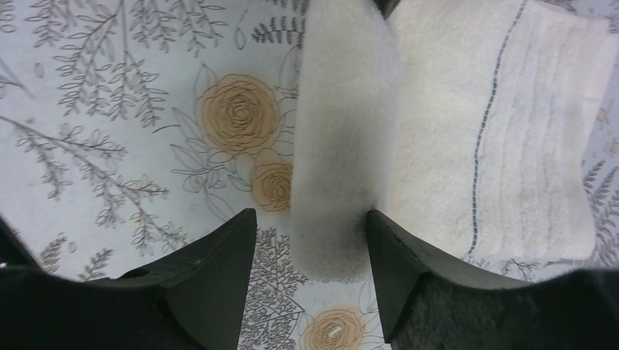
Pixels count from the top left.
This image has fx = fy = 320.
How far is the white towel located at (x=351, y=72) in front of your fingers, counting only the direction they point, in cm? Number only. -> 4
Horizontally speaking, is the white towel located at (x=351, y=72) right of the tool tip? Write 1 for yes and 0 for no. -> 1
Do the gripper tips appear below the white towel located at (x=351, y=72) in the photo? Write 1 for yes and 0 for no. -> 1
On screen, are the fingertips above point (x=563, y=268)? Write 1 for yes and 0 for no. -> 1
